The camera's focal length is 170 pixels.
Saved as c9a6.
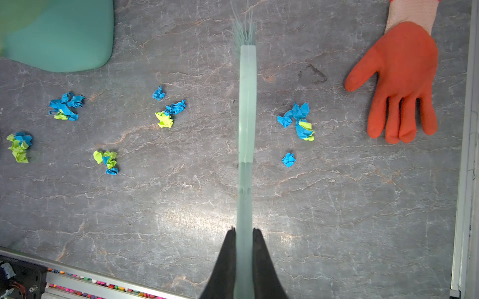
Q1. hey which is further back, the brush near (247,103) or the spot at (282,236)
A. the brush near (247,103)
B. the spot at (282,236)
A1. B.

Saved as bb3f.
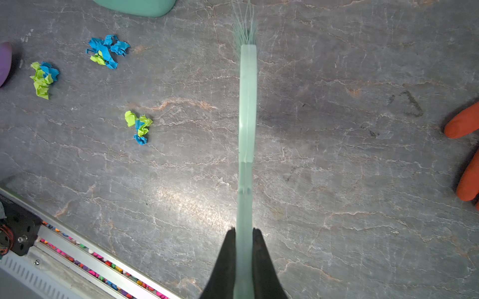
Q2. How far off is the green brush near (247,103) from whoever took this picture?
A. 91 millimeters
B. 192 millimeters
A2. A.

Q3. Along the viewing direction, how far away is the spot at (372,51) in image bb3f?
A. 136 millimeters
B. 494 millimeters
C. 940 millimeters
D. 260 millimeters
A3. D.

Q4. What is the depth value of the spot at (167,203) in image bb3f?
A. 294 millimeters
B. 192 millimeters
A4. A.

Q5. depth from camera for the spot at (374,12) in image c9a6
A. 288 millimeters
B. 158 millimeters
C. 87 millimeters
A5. A.

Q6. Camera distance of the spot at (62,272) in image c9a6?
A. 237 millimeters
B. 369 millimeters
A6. B.

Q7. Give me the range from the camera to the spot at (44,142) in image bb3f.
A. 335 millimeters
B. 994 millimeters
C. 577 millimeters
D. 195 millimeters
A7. A.

